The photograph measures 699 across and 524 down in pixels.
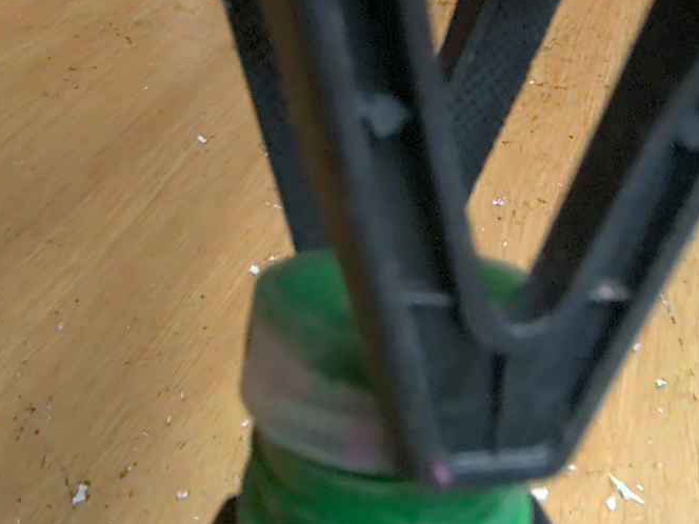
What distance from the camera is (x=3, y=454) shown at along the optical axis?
0.301 metres

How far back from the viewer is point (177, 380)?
319mm

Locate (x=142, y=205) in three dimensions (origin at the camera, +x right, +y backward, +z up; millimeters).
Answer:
(-112, -393, 31)

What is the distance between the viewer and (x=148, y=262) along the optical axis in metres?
0.364

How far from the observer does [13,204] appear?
1.302ft

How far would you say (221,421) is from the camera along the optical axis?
1.007 feet

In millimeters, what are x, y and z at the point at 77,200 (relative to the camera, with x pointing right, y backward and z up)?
(-149, -396, 34)

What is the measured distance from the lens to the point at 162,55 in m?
0.494

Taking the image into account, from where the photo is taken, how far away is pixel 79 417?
0.311 meters

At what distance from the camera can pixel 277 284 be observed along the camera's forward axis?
77 mm

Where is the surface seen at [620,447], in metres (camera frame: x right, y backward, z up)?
(0.108, -0.294, -0.065)

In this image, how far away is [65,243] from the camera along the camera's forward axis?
1.232ft
